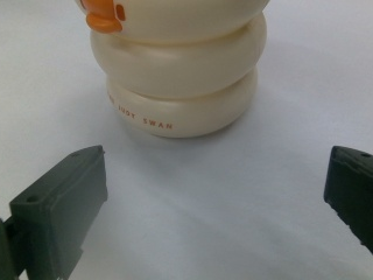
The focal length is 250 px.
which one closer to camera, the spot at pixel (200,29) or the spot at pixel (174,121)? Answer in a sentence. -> The closer one is the spot at pixel (200,29).
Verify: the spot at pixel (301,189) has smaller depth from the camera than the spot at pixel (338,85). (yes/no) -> Yes
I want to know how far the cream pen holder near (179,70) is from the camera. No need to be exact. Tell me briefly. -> 0.12 m from the camera.
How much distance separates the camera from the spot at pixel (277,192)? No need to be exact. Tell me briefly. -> Somewhere near 0.14 m.
